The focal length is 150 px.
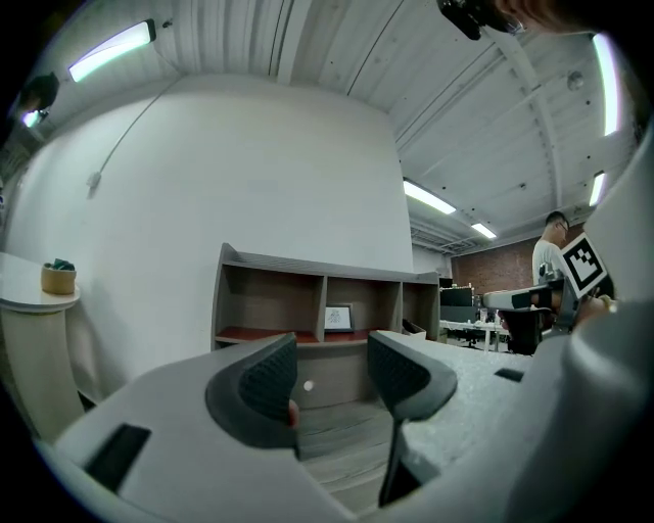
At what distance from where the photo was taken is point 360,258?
673 millimetres

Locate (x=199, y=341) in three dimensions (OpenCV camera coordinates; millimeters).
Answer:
(-456, 290, 409)

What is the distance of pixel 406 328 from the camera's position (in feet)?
1.806

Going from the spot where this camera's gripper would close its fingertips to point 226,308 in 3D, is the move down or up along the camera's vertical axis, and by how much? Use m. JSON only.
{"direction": "down", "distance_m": 0.103}

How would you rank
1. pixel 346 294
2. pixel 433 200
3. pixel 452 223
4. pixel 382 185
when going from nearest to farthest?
pixel 346 294 < pixel 382 185 < pixel 433 200 < pixel 452 223

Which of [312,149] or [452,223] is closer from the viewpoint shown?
[312,149]

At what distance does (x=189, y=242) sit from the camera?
1.493ft

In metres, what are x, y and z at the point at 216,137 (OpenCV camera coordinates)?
(-0.563, -0.609, 0.540)

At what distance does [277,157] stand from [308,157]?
0.496 feet

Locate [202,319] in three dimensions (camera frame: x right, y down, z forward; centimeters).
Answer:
(-44.3, 21.0, 43.0)

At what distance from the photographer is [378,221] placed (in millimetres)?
752

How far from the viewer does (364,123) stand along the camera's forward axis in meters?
0.910

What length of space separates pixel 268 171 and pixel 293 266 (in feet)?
1.461

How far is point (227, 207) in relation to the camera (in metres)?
0.522

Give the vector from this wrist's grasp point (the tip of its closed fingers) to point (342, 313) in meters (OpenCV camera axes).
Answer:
(0.044, 0.154, 0.464)

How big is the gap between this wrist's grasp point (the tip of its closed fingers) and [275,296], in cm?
46.2

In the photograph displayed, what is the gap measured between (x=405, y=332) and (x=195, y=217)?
3.105ft

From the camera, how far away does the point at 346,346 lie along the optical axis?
0.572 m

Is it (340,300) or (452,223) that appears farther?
(452,223)

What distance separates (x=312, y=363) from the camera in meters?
0.519

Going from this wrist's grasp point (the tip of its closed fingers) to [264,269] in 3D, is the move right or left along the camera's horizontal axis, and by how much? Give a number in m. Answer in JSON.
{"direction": "left", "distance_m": 0.191}

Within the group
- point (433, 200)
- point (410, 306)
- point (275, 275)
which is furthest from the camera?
point (433, 200)

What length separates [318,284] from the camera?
510 millimetres

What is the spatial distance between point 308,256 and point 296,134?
684mm

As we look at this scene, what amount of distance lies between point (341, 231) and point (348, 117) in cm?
91.5

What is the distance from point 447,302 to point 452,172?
2000mm
